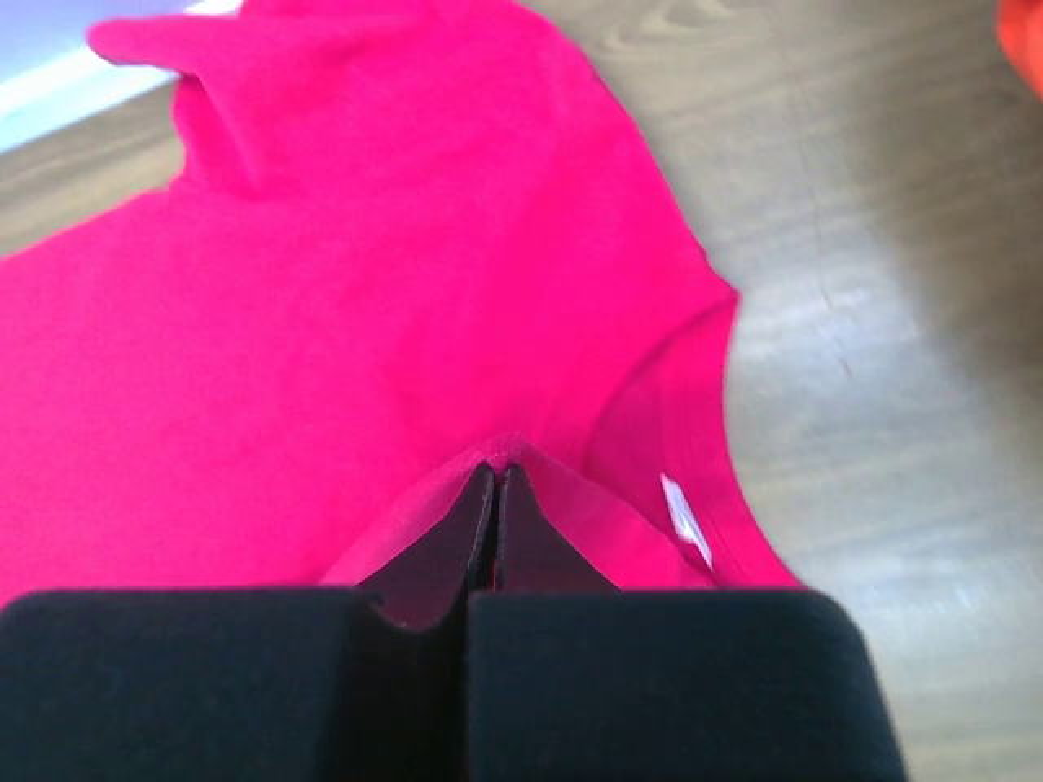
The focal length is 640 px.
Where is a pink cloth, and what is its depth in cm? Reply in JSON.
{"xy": [418, 264], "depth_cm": 29.9}
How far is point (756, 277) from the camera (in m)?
0.266
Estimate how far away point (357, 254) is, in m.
0.302
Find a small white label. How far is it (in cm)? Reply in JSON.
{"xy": [686, 528], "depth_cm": 26.7}
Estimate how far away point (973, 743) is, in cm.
25.5
